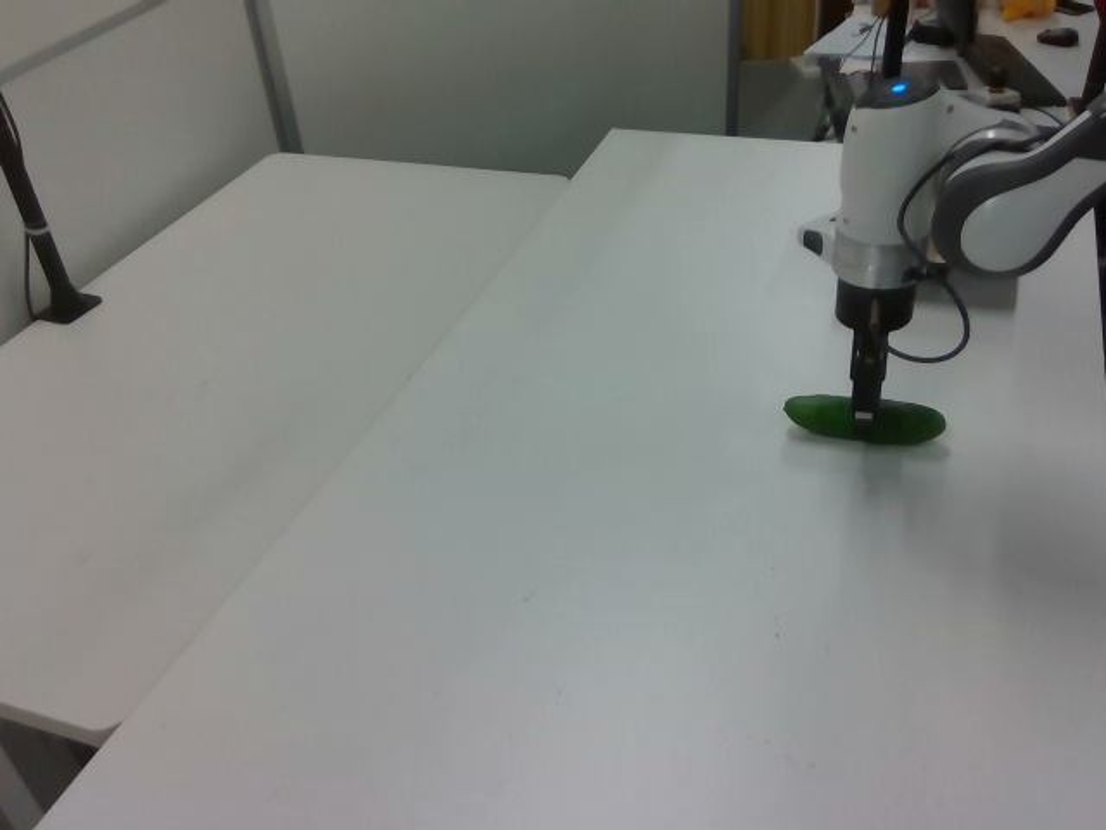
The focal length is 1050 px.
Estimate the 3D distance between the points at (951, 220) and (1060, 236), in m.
0.085
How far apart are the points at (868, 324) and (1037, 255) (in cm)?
19.6
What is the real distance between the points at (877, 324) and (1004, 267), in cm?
17.3
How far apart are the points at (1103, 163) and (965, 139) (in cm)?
13.4
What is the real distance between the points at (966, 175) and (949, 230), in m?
0.047
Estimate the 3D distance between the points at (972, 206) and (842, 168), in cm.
14.8
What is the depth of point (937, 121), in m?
0.909
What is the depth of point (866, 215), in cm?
96.1
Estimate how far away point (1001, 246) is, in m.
0.850
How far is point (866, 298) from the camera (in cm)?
101.2
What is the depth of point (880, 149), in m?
0.918
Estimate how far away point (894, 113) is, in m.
0.901
